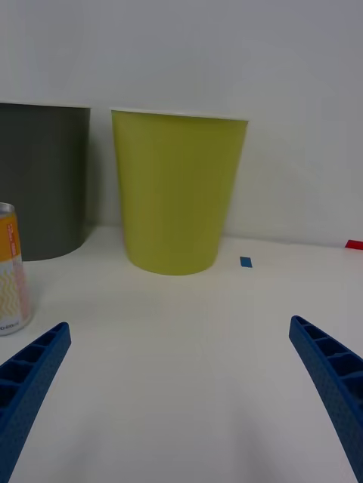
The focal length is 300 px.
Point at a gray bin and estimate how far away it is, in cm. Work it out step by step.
Position in the image: (42, 182)
Endpoints: (44, 106), (44, 259)
Apparent span = 259 - 106 = 153 px
True span ≈ 22.7 cm
Distance = focal length × true span / apparent span = 300 × 22.7 / 153 = 44.5 cm
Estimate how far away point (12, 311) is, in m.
0.306
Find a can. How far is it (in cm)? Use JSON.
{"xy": [13, 272], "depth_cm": 29.4}
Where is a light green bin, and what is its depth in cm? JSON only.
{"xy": [177, 193], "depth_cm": 39.5}
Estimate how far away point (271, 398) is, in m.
0.272
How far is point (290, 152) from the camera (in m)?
0.535
